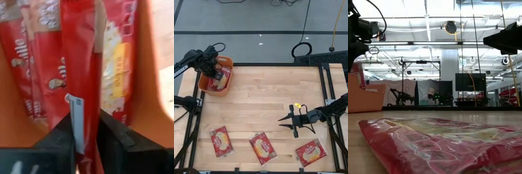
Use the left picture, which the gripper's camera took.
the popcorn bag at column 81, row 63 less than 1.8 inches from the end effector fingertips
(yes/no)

no

